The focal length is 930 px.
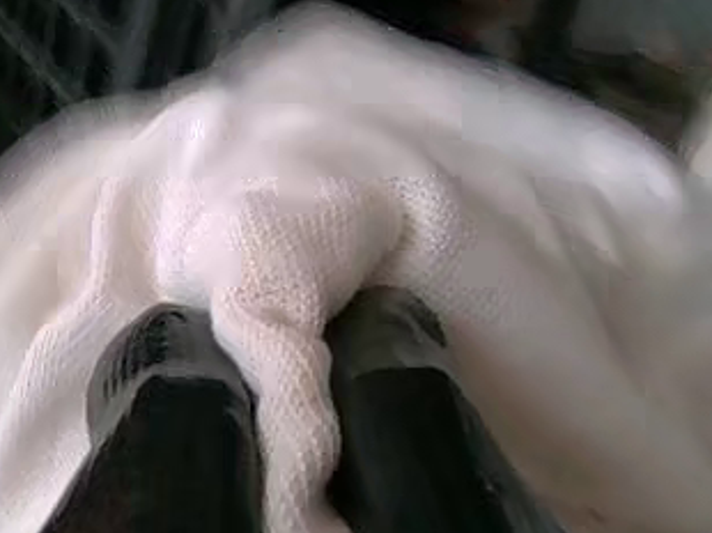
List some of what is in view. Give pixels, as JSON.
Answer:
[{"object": "white mesh-knit garment", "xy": [251, 263]}]

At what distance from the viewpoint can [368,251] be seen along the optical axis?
3.73 inches

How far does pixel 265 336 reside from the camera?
77 mm

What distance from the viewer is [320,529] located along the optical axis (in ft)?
0.21

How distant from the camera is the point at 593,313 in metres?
0.13

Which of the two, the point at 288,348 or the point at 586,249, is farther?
the point at 586,249

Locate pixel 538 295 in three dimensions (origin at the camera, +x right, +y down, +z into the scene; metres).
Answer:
(0.021, 0.003, 0.114)

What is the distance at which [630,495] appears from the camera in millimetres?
125

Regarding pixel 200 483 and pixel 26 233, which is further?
pixel 26 233

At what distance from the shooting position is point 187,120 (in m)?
0.12

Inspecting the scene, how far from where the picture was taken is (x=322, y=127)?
118mm

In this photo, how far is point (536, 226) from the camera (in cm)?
12.6

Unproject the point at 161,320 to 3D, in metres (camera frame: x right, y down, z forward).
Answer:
(-0.018, 0.005, 0.084)

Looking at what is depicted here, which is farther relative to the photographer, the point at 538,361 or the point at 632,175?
the point at 632,175

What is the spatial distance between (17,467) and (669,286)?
9.9cm
